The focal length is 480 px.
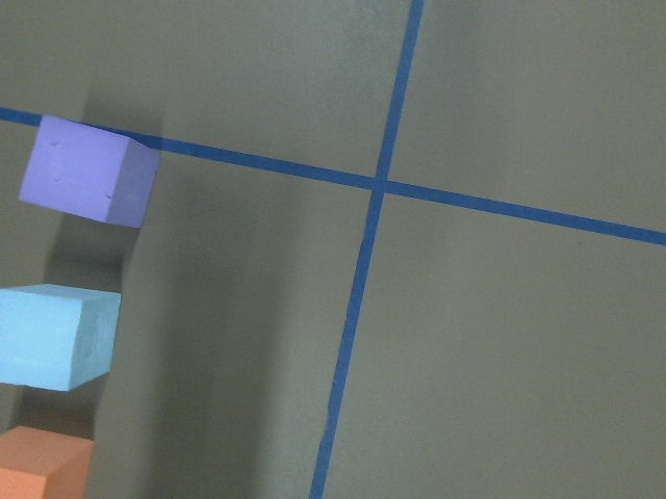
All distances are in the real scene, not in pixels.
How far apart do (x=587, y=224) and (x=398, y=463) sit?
0.241 m

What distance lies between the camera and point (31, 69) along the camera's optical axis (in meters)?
0.382

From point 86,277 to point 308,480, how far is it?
0.773 ft

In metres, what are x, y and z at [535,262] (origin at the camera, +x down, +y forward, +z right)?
(0.011, 0.382, 0.162)

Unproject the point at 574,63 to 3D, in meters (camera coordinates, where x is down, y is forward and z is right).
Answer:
(-0.149, 0.386, 0.196)

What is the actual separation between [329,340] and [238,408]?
0.088m

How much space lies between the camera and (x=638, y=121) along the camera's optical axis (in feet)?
1.266

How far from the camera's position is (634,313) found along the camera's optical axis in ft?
1.254

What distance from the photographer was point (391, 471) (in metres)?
0.376

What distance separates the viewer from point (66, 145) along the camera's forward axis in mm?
321

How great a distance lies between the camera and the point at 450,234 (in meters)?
0.382

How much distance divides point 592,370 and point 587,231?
11.1 cm

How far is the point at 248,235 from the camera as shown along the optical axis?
0.380 meters

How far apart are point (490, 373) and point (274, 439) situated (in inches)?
6.98

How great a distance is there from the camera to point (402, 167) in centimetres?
38.2

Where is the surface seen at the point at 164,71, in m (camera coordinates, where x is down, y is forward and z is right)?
(-0.142, 0.383, -0.132)

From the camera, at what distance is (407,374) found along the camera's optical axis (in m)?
0.379

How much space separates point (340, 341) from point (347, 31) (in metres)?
0.247
